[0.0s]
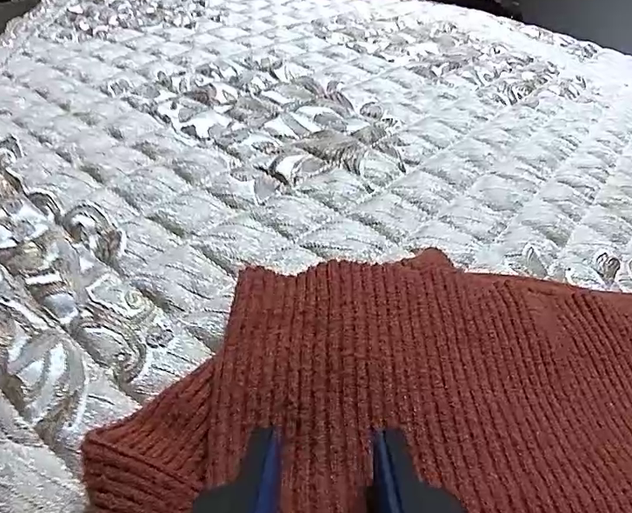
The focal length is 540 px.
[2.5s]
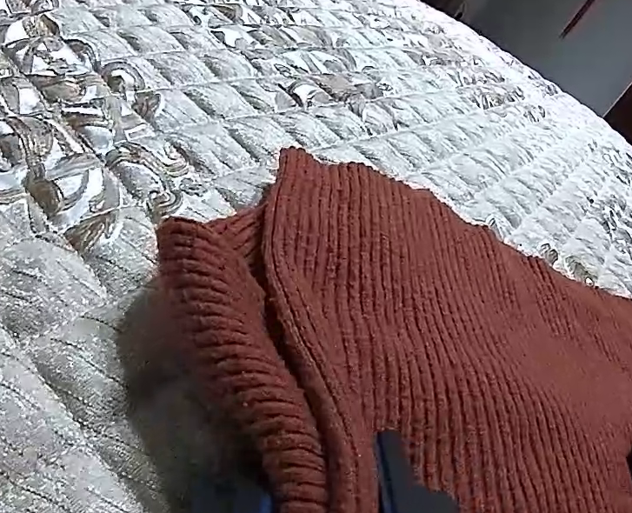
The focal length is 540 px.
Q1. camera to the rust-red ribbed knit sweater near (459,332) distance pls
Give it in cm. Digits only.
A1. 16.0

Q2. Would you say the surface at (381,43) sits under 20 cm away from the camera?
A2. No

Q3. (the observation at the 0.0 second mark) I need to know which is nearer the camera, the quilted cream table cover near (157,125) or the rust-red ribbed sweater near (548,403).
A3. rust-red ribbed sweater

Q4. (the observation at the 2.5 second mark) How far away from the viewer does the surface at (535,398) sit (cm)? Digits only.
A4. 14.9

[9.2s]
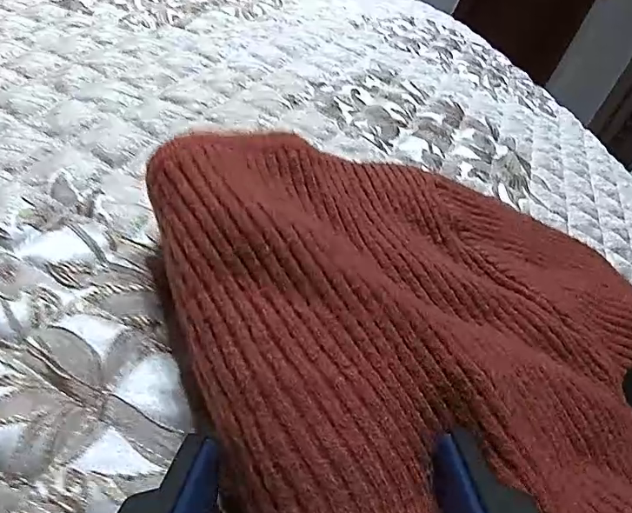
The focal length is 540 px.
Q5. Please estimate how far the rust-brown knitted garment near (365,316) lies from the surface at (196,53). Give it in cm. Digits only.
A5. 23.6

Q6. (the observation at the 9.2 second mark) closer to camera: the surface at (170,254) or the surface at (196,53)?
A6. surface at (170,254)

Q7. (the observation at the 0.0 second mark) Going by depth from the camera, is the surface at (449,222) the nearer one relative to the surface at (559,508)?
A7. No

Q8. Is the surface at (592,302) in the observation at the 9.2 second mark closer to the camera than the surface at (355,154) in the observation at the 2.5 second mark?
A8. Yes

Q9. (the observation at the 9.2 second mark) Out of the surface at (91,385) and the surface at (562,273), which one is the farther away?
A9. surface at (562,273)

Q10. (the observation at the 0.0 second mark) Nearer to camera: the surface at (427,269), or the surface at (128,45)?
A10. surface at (427,269)

